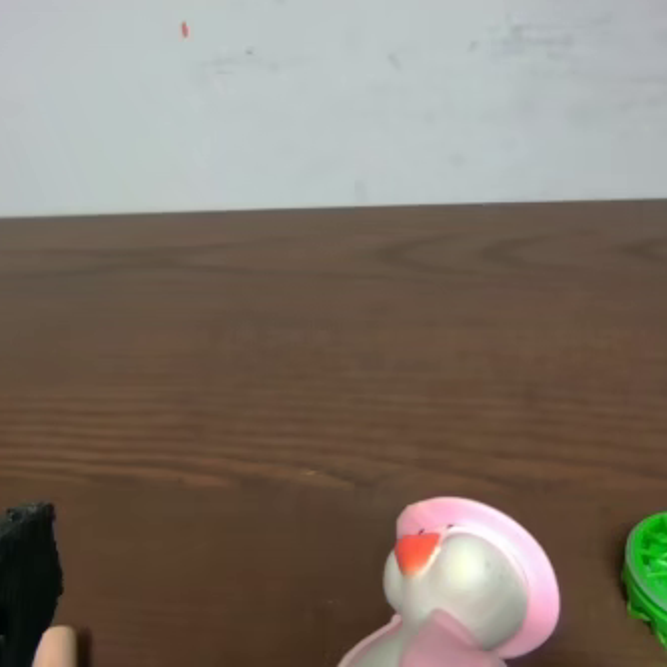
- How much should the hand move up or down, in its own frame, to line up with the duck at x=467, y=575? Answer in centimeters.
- Down: 11.2 cm.
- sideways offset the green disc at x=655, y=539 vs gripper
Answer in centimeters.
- Right: 11.9 cm.
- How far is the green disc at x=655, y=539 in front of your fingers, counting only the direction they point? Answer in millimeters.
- 121 mm.
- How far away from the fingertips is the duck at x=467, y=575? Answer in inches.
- 5.9 in.
